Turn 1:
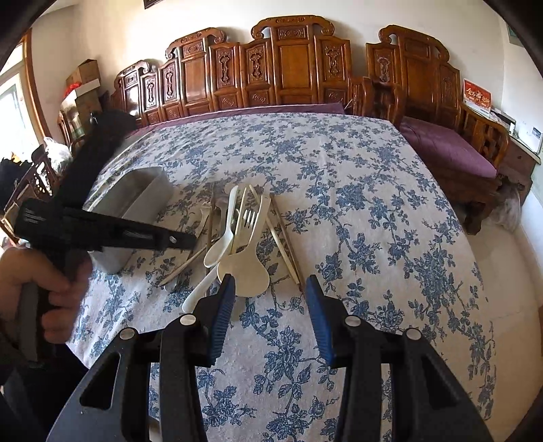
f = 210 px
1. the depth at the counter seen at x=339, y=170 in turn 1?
35.8cm
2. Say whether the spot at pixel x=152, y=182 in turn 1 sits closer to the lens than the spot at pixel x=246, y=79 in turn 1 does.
yep
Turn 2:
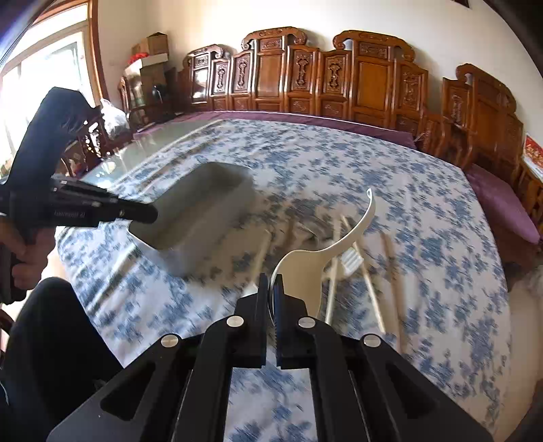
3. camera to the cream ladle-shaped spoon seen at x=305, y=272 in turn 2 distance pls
14.0cm
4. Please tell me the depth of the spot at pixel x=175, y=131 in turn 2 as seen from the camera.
79.5cm
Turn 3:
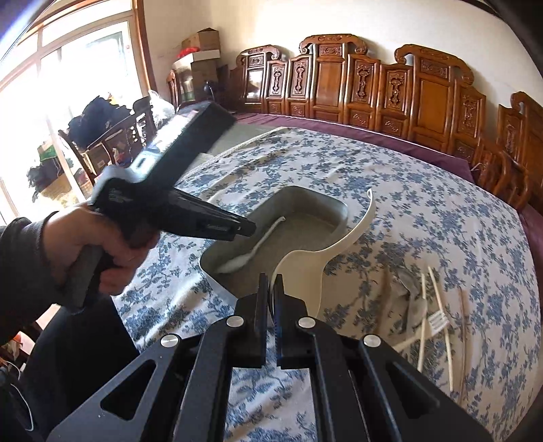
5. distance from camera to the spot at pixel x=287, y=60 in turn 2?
108.1cm
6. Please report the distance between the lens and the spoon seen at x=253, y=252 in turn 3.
32.0cm
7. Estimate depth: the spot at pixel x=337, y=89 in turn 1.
102.2cm
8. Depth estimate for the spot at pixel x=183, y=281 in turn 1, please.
23.2cm
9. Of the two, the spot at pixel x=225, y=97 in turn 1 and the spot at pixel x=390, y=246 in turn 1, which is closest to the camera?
the spot at pixel x=390, y=246 in turn 1
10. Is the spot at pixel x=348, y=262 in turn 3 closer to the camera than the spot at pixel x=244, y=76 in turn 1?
yep
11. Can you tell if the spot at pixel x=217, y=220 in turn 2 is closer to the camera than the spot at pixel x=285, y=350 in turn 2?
nope
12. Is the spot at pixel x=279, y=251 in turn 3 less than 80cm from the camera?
yep
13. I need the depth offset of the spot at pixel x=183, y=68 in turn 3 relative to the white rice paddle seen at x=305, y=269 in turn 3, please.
131.1cm
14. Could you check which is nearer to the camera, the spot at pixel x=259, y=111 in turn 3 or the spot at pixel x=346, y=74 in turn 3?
the spot at pixel x=346, y=74 in turn 3
